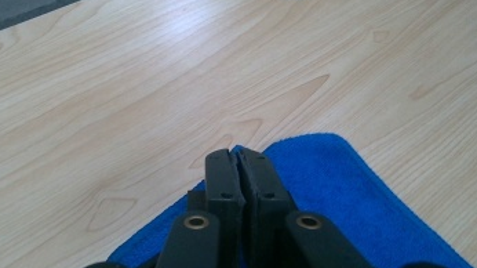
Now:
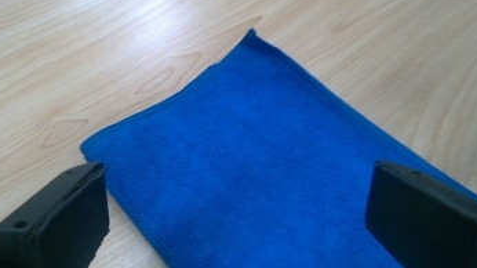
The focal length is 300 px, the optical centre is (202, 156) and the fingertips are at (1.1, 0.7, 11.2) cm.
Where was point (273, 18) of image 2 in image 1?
[342, 78]
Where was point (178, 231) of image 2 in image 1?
out of view
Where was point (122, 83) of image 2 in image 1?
[174, 154]
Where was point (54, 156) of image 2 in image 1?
[100, 244]
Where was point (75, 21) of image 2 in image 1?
[124, 69]
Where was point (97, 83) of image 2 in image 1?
[147, 152]
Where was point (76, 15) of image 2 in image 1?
[126, 62]
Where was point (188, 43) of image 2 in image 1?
[247, 105]
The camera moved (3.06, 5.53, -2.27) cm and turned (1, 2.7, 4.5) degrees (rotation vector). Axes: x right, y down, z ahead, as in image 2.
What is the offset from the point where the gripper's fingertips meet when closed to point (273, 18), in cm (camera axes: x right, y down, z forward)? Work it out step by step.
In image 1: (342, 78)
Lens distortion: small
Corrected for the turn = (342, 78) rotated by (-1, -2.7, -4.5) degrees = (318, 75)
Parallax in y = 75 - 18 = 57 px
Pixels from centre = 75 - 156 = -81 px
Depth = (focal length · move down - pixels from centre · move ahead) / parallax = (300 · 5.53 - (-81) · (-2.27)) / 57 = (1659 - 183.87) / 57 = 1475.13 / 57 = 25.9 cm
Right of the camera = (x - centre x) · depth / focal length = (273 - 202) · 25.9 / 300 = 6.1 cm
Down from the camera = (y - centre y) · depth / focal length = (18 - 156) · 25.9 / 300 = -11.9 cm
From the fingertips = (right, down, depth) - fingertips = (6.1, -11.9, 25.9) - (1.1, 0.7, 11.2) = (5.0, -12.6, 14.7) cm
Between the fingers? no
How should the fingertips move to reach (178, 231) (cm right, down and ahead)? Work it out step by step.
In image 1: out of view, so can't triangulate
Depth by eye ≈ 15.9 cm
Right of the camera = (x - centre x) · depth / focal length = (178 - 202) · 15.9 / 300 = -1.3 cm
Down from the camera = (y - centre y) · depth / focal length = (231 - 156) · 15.9 / 300 = 4.0 cm
From the fingertips = (right, down, depth) - fingertips = (-1.3, 4.0, 15.9) - (1.1, 0.7, 11.2) = (-2.4, 3.3, 4.7) cm
Between the fingers? no
